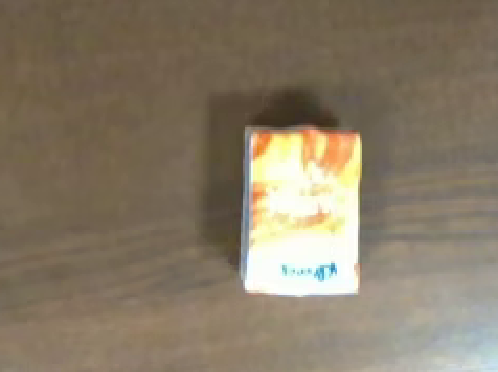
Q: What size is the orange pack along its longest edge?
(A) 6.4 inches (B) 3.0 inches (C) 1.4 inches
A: (B) 3.0 inches
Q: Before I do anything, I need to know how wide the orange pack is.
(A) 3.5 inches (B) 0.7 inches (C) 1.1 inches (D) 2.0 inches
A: (D) 2.0 inches
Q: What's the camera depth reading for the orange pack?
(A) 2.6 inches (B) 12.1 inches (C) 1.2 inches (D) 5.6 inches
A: (B) 12.1 inches
